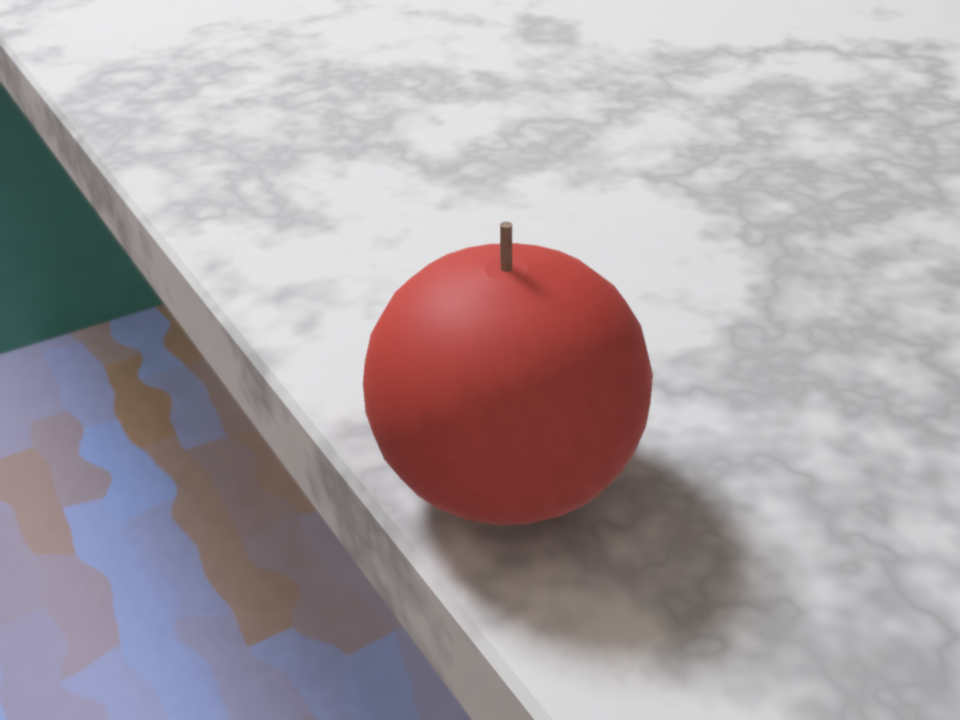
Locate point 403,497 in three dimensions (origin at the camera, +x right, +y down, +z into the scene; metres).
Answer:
(-0.017, 0.031, 0.271)

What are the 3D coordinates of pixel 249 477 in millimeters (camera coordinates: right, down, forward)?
(-274, 140, 1416)

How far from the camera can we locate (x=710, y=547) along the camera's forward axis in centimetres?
25.6

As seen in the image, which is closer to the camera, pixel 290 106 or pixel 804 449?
pixel 804 449

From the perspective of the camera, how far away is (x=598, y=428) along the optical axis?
0.766 feet

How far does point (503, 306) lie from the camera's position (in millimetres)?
232

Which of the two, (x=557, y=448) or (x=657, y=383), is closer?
(x=557, y=448)

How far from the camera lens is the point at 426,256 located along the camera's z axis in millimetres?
358

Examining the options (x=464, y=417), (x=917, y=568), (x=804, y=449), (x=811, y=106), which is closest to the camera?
(x=464, y=417)

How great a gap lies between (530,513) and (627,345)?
0.039 metres

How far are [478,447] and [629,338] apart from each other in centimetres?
3.9

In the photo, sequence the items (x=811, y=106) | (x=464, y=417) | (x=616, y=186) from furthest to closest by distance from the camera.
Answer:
(x=811, y=106)
(x=616, y=186)
(x=464, y=417)

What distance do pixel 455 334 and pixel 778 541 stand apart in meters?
0.086

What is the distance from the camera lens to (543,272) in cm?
24.1

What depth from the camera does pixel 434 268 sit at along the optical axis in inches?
9.77

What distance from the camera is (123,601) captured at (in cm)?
125.8

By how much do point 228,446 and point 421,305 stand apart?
126.7 centimetres

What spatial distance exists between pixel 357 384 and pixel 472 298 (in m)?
0.080

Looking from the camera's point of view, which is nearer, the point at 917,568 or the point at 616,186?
the point at 917,568

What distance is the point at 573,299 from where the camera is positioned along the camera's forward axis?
9.31 inches

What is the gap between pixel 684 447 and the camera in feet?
0.929

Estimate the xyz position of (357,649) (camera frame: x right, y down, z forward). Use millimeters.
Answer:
(-123, 291, 1199)

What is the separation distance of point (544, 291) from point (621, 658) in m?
0.073
